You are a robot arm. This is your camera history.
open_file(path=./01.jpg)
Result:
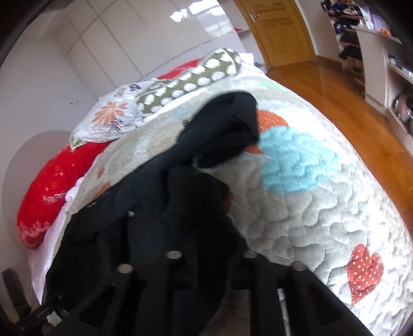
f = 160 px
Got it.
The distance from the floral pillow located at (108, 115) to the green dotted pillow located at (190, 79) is 40 cm.
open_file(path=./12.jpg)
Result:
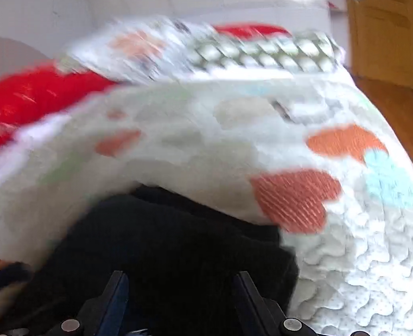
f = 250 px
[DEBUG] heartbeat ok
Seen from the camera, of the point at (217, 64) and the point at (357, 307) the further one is the point at (217, 64).
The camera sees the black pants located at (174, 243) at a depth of 16 cm.
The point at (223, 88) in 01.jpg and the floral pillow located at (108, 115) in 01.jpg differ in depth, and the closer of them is the point at (223, 88) in 01.jpg.
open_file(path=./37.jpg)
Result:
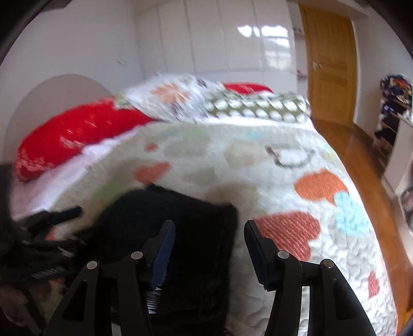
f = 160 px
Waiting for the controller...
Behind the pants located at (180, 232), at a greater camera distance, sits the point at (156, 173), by 19 cm.
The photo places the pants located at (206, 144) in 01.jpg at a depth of 15 cm.
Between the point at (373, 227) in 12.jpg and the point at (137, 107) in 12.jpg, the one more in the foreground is the point at (373, 227) in 12.jpg.
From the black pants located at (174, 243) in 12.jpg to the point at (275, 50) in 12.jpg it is 58 cm.
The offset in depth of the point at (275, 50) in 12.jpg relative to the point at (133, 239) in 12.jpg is 40 cm.
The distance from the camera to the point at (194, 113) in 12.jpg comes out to 43 cm.
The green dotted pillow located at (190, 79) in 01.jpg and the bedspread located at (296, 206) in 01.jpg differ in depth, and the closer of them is the bedspread.
